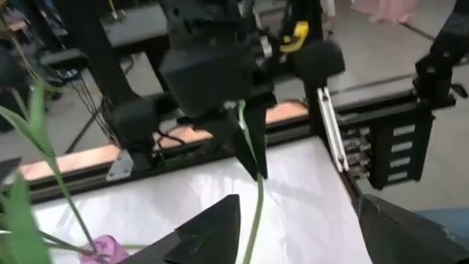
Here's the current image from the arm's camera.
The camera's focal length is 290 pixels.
Operator: Suppose the pink vase @ (113, 252) and the green leaf @ (28, 249) were aligned directly in front of the lens, one behind the other. Which would be hidden, the pink vase @ (113, 252) or the green leaf @ (28, 249)?
Robot: the pink vase
Operator: For a person standing where the camera is and facing the same way, which hand, right or left, is farther from the green leaf @ (28, 249)?
Robot: right
Operator: Would the lens need a shorter focus distance for the pink vase @ (113, 252) than for the green leaf @ (28, 249)?
Robot: no
